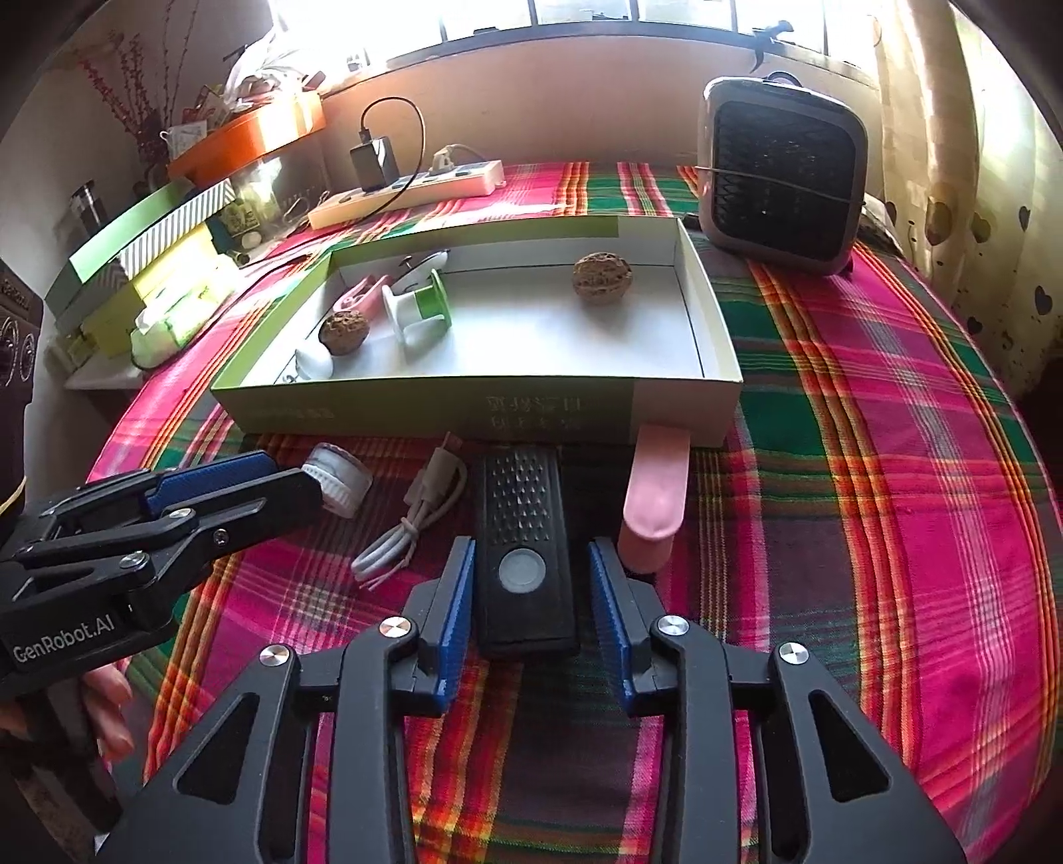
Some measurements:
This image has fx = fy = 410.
* **lens-to-shallow box near (x=544, y=358) distance (m):** 0.19
* **measured distance the shallow box near (x=544, y=358) to the black remote near (x=525, y=610) (m):** 0.12
